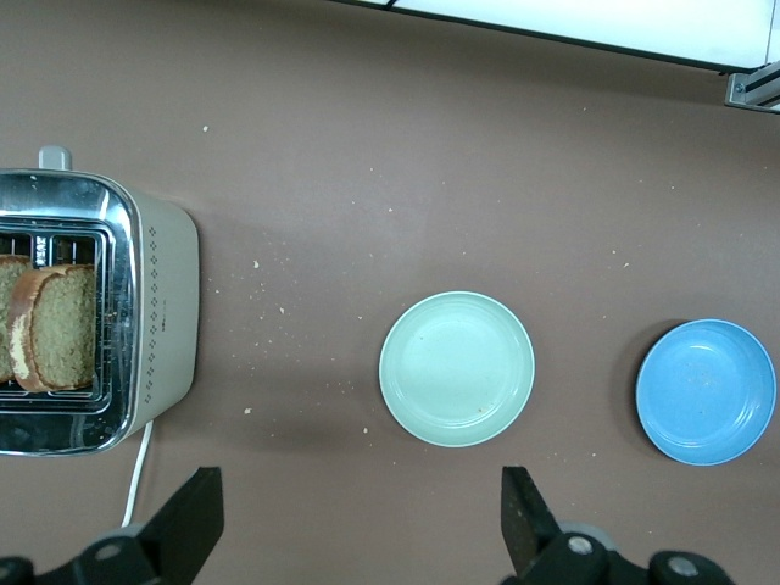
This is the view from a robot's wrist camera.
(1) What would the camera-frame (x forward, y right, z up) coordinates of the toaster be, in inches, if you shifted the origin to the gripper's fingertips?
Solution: (9.1, -10.6, 5.2)
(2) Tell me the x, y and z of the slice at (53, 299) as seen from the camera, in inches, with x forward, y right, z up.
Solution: (14.7, -10.7, 0.0)
